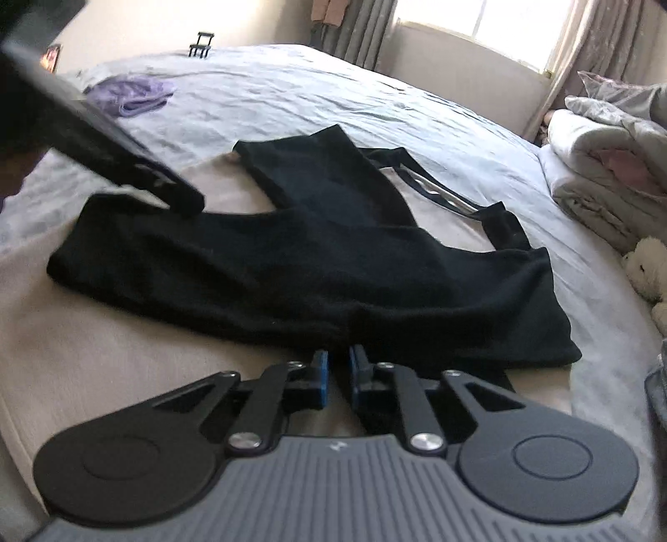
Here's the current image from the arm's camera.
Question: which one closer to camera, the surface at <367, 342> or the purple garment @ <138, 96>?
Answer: the surface at <367, 342>

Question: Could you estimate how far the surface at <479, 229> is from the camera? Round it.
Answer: approximately 0.32 m

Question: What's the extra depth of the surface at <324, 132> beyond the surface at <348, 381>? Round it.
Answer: approximately 0.21 m

